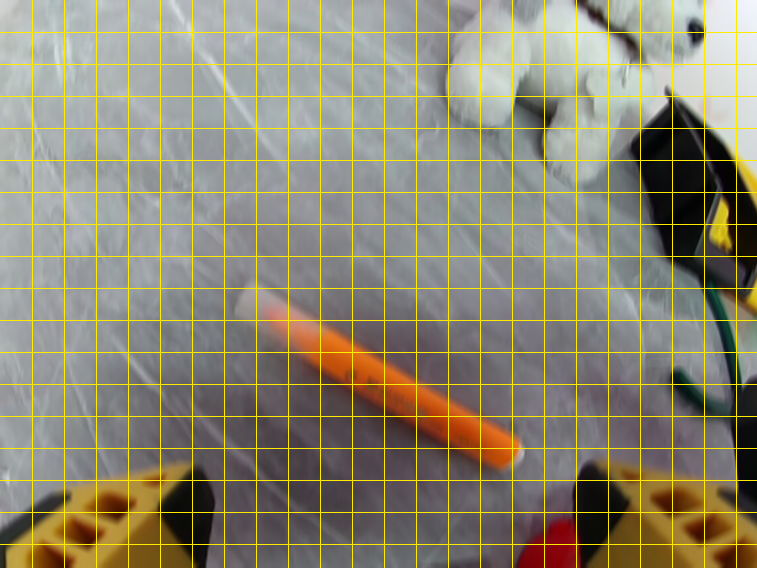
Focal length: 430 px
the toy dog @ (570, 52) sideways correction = right: 11.0 centimeters
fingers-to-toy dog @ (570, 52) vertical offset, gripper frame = up: 10.9 centimeters
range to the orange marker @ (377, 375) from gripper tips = 7.1 centimeters
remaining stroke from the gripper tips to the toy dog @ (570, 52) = 20.7 centimeters
